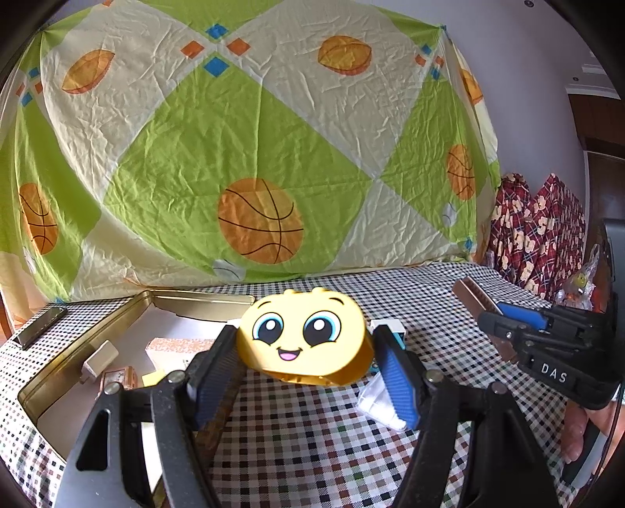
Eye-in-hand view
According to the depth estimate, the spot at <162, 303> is 32.8 cm from the camera.
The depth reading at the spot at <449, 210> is 54.1 cm.
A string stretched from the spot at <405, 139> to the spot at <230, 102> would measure 37.9 cm.
